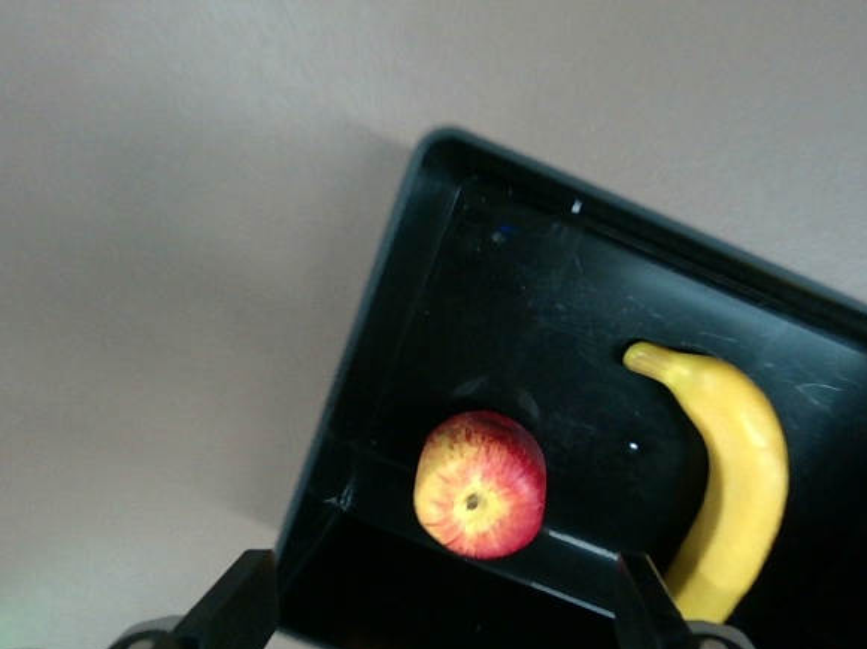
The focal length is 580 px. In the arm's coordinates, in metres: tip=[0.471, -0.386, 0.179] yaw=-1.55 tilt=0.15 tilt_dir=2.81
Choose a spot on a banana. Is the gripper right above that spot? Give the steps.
Banana: pixel (724, 551)
Where the gripper would land: (474, 428)
Error right in the image ≈ 0.135 m
Error up in the image ≈ -0.076 m
Image right, in the arm's axes = (cos(yaw), sin(yaw)) = (cos(-1.55), sin(-1.55)) = (0.021, -1.000)
Image up, in the arm's axes = (-sin(yaw), cos(yaw)) = (1.000, 0.021)
Move = error right * image right + error up * image up = 0.135 * (0.021, -1.000) + (-0.076) * (1.000, 0.021) = (-0.073, -0.137) m
Target = tip + move = (0.471, -0.386) + (-0.073, -0.137) = (0.398, -0.523) m
Length of the move = sqrt((-0.073)^2 + (-0.137)^2) = 0.155 m
Lined up (within 0.02 m)? 0.155 >= 0.02, so no
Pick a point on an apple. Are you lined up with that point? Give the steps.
Apple: pixel (482, 473)
Where the gripper would land: (474, 428)
Error right in the image ≈ 0.005 m
Error up in the image ≈ -0.018 m
Image right, in the arm's axes = (cos(yaw), sin(yaw)) = (cos(-1.55), sin(-1.55)) = (0.021, -1.000)
Image up, in the arm's axes = (-sin(yaw), cos(yaw)) = (1.000, 0.021)
Move = error right * image right + error up * image up = 0.005 * (0.021, -1.000) + (-0.018) * (1.000, 0.021) = (-0.018, -0.005) m
Target = tip + move = (0.471, -0.386) + (-0.018, -0.005) = (0.453, -0.391) m
Length of the move = sqrt((-0.018)^2 + (-0.005)^2) = 0.019 m
Lined up (within 0.02 m)? 0.019 < 0.02, so yes
